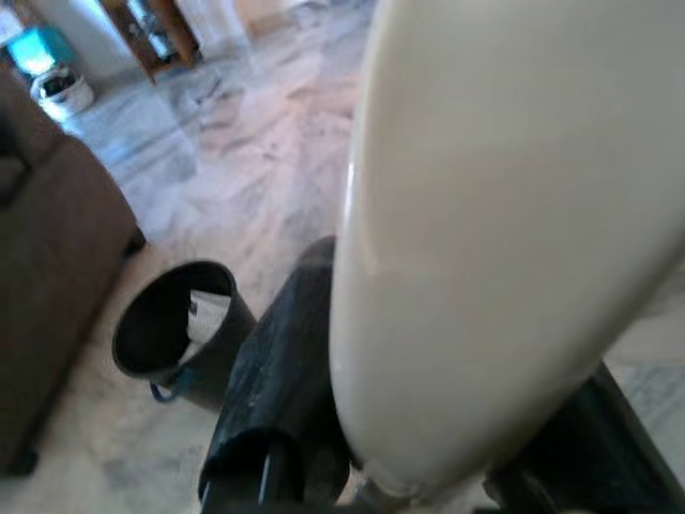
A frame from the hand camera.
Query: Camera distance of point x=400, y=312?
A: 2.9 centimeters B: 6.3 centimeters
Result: B
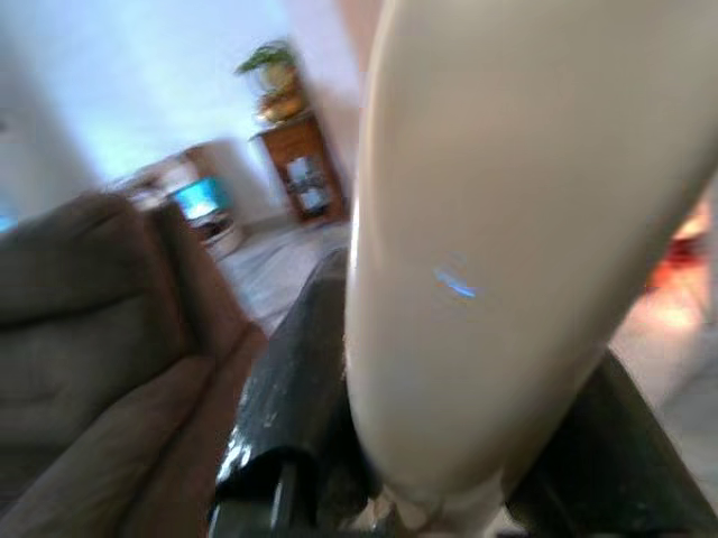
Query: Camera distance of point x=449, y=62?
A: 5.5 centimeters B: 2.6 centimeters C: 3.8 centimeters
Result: A
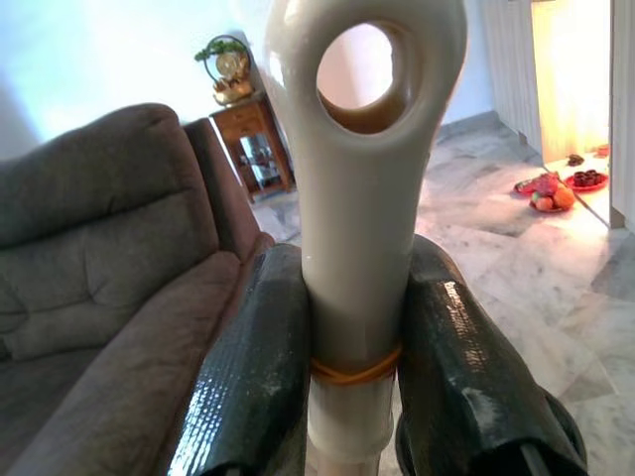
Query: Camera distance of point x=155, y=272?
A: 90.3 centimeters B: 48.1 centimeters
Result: A
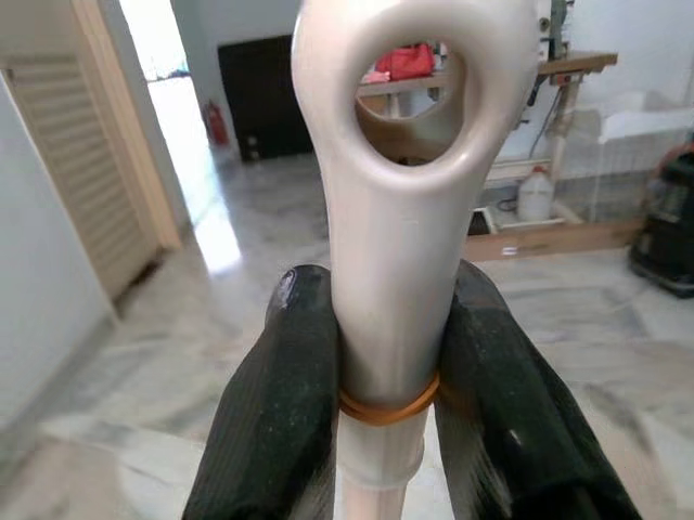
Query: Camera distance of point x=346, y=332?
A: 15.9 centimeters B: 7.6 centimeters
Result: B
